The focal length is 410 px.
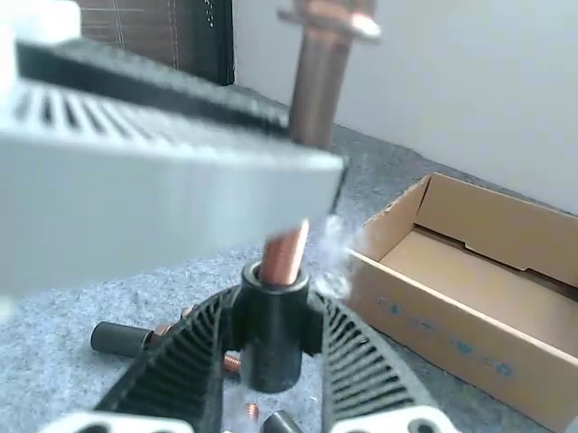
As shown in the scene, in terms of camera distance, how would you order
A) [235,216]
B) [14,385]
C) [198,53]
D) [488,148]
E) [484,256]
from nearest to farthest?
[235,216] → [14,385] → [484,256] → [488,148] → [198,53]

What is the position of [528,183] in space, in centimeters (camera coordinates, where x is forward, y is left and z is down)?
(44.7, -25.0, -3.7)

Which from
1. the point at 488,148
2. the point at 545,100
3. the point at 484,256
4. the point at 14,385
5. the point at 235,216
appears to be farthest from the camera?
the point at 488,148

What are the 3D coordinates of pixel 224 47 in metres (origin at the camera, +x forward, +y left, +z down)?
(0.718, 0.132, -0.298)

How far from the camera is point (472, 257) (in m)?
0.35

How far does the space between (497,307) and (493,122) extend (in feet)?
0.79

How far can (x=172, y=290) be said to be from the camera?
0.30 meters

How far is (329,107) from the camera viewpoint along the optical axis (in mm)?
86

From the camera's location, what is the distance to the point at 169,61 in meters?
0.68

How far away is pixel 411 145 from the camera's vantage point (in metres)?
0.54

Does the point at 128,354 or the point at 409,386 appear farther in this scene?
the point at 128,354

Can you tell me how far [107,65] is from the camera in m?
0.09

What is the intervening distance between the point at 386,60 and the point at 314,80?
48.5 centimetres

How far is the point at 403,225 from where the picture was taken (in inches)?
13.99

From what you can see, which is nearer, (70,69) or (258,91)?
(70,69)

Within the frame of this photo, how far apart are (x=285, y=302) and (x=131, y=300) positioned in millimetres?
223

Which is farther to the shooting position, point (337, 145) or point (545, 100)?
point (337, 145)

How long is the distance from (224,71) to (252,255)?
0.51 m

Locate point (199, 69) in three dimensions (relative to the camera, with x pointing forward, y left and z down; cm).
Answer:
(71.6, 17.6, -25.8)

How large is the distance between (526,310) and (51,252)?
1.052 ft

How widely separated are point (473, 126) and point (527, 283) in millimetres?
218

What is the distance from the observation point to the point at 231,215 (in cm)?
6.6

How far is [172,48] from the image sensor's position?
2.194ft
